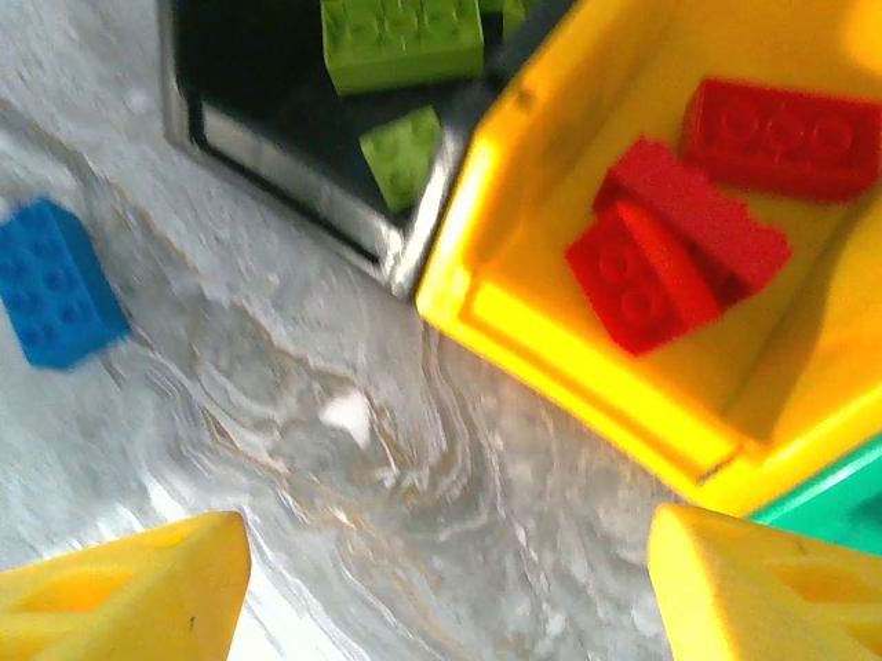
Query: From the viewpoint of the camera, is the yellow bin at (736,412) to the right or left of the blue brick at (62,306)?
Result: Right.
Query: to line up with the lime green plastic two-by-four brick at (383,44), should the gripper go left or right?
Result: Left.
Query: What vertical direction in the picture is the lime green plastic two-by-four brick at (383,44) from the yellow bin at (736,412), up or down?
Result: Up.
